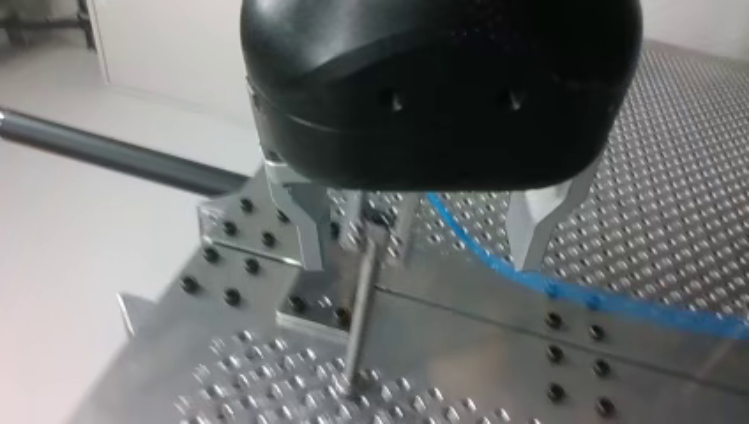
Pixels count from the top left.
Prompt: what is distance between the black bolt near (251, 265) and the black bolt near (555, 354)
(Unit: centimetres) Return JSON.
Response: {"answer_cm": 21.5}

